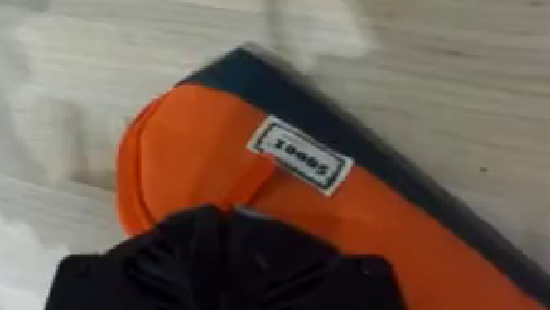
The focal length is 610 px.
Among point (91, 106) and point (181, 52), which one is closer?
point (181, 52)

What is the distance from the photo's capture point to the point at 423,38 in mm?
246

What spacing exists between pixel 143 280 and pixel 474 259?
114 mm

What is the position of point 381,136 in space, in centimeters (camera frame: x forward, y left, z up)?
(26.6, -4.5, 0.8)

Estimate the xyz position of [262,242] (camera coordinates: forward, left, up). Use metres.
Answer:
(0.176, 0.004, -0.026)

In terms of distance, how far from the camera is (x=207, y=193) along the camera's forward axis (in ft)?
0.717

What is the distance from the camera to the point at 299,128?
0.239 metres

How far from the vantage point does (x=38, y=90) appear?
0.310m

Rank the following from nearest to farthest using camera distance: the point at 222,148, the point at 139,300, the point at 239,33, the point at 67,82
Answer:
the point at 139,300, the point at 222,148, the point at 239,33, the point at 67,82

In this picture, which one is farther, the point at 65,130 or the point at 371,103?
the point at 65,130

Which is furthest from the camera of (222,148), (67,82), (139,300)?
(67,82)

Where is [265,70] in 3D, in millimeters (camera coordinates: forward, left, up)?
(257, 4, 35)

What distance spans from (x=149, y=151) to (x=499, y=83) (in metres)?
0.137

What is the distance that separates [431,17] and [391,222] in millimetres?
85

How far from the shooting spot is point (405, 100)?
0.258 meters

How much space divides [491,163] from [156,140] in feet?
0.448

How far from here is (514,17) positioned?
0.768 ft

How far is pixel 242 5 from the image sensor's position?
262 mm

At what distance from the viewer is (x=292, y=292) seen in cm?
16.3

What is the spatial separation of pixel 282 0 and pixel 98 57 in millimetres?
97

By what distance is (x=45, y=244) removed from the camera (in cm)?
35.3

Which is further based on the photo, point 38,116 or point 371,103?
point 38,116

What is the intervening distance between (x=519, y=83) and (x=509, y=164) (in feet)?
0.111
